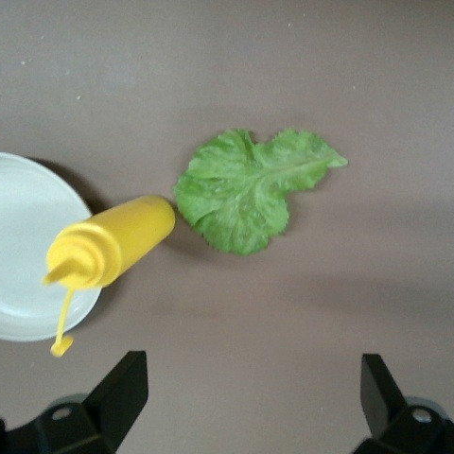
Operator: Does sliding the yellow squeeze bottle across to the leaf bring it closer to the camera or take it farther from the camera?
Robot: farther
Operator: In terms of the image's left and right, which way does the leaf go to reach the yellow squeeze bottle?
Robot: left
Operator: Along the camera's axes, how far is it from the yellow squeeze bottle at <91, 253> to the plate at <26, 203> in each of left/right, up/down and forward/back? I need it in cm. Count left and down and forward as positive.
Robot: 14.2, -4.1, 14.1
